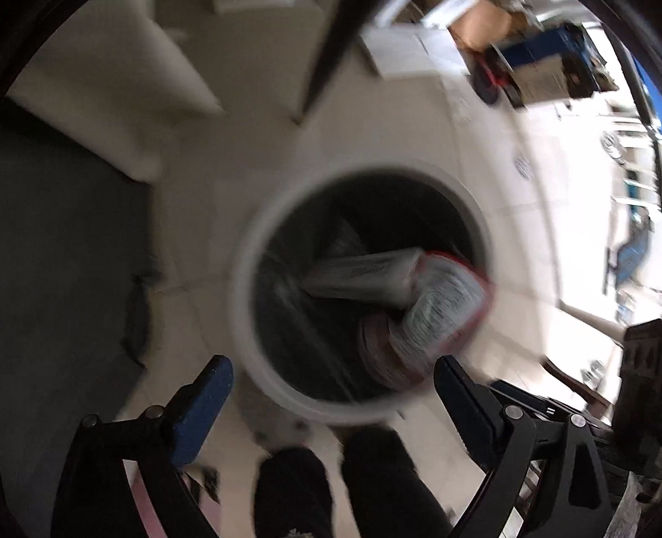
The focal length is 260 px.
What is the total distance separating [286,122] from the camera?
0.387 m

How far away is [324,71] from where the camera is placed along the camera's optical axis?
209 millimetres

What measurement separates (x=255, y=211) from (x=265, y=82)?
236 mm

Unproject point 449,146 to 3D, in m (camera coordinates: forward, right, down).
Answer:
(0.471, 0.250, -0.263)

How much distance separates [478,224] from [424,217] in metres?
0.057

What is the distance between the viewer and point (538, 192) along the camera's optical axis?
564 millimetres

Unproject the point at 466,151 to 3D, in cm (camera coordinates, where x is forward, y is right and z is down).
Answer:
(48.4, 30.0, -26.5)

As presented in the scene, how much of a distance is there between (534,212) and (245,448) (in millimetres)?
991

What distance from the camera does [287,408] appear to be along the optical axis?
20.3 centimetres

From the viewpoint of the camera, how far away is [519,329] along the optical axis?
0.649 m

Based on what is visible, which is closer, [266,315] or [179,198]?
[266,315]

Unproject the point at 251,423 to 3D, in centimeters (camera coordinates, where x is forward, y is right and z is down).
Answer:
(44.3, -16.2, 31.1)

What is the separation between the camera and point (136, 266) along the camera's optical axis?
32.6 cm

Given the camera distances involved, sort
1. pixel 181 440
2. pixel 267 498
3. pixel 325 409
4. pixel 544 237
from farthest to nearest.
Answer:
1. pixel 544 237
2. pixel 267 498
3. pixel 325 409
4. pixel 181 440

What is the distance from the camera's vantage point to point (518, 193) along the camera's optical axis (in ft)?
1.785

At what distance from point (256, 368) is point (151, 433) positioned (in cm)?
14.0

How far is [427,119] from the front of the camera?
44.7cm

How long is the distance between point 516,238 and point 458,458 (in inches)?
31.86

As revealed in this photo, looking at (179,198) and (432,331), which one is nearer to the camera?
(432,331)

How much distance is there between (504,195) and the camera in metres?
0.533

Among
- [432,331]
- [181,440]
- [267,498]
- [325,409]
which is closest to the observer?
[181,440]

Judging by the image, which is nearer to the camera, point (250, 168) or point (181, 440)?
point (181, 440)

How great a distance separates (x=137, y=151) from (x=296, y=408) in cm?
35.1
